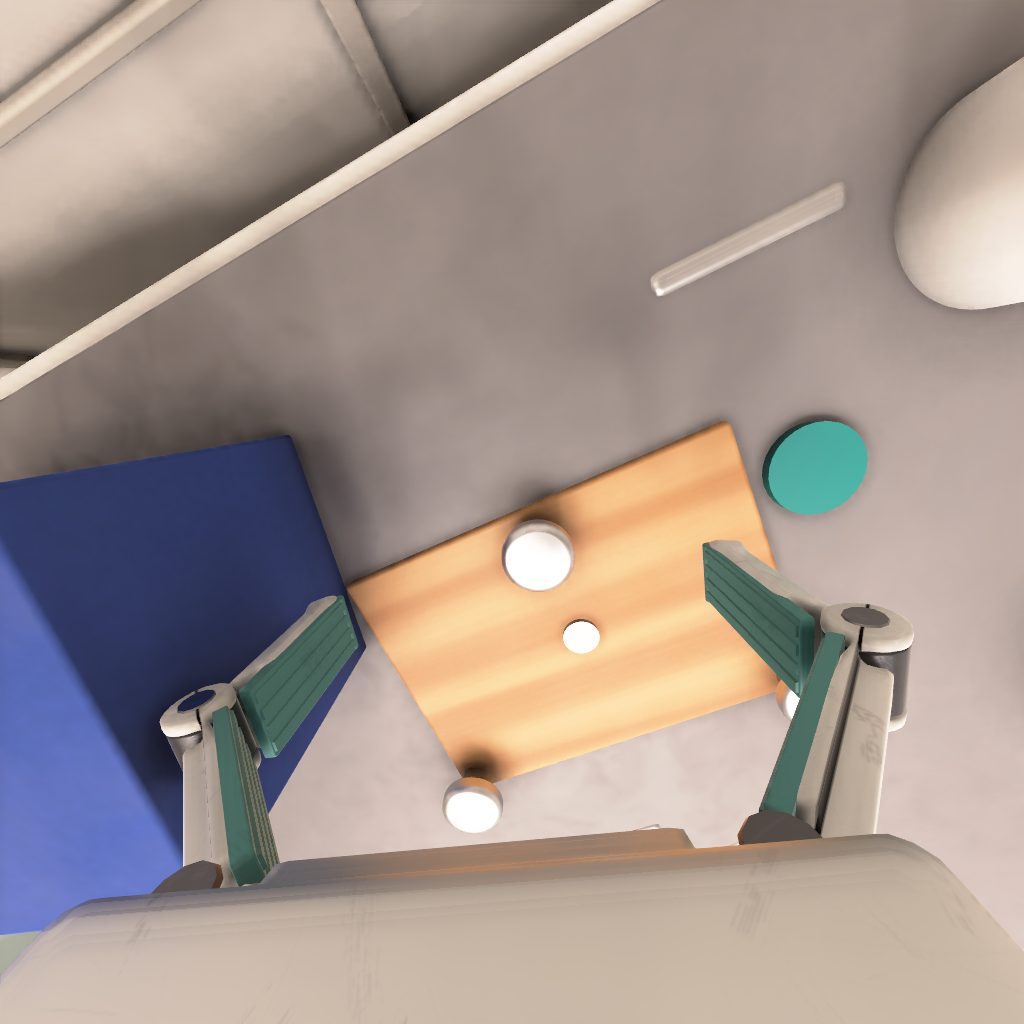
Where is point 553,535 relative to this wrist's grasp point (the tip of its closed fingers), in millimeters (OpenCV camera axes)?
(16, -23, 24)

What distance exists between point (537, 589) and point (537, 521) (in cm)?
3.3

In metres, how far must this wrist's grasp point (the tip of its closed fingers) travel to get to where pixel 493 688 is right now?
0.106

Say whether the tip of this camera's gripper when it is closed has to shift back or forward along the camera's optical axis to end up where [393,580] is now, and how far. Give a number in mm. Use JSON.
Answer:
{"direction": "forward", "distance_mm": 61}

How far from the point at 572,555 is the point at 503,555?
33mm

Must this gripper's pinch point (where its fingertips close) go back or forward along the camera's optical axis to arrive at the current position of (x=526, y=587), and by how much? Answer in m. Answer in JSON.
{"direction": "forward", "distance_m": 0.032}

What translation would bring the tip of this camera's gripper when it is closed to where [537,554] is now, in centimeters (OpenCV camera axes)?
(0.8, -1.4, 2.7)

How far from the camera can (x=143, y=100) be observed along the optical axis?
167mm

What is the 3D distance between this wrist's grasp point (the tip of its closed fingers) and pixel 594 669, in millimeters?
101

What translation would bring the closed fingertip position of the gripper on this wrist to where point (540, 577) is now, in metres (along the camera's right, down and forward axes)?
(0.010, -0.003, 0.030)

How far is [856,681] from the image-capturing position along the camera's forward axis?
0.088 meters

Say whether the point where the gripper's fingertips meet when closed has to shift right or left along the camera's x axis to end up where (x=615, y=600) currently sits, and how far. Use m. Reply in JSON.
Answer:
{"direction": "right", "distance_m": 0.053}

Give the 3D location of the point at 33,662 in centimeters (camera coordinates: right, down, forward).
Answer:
(-11.4, 3.6, 9.9)

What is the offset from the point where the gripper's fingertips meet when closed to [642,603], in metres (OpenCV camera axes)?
(0.068, 0.016, 0.058)

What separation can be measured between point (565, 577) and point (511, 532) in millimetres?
34

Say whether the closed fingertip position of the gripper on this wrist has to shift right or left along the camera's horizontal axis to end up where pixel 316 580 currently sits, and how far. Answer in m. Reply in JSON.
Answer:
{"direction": "left", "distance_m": 0.103}

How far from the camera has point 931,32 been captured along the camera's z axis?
0.161m

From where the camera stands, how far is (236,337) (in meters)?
0.203

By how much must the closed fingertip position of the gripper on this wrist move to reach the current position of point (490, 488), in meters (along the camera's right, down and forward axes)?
(-0.015, -0.047, 0.049)

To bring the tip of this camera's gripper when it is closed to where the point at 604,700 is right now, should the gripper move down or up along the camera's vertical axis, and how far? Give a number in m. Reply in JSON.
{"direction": "down", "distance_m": 0.077}
